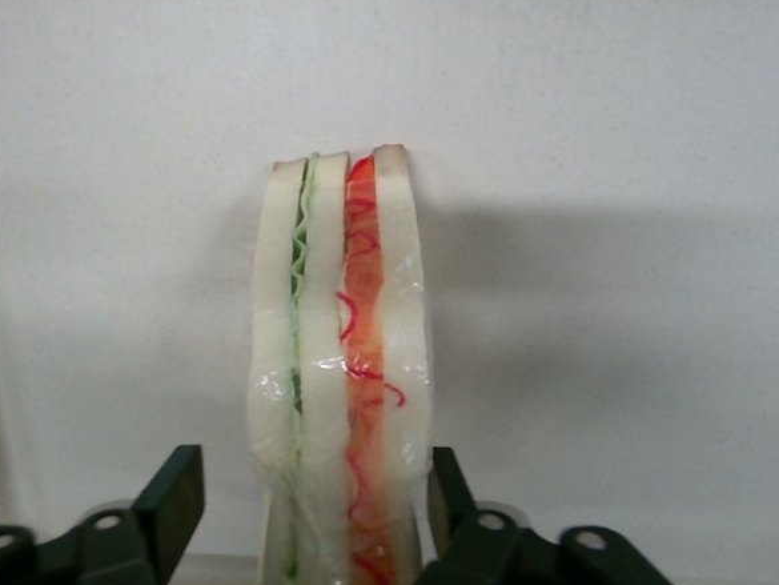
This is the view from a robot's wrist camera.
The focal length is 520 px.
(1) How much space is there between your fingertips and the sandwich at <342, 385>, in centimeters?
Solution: 4.9 centimeters
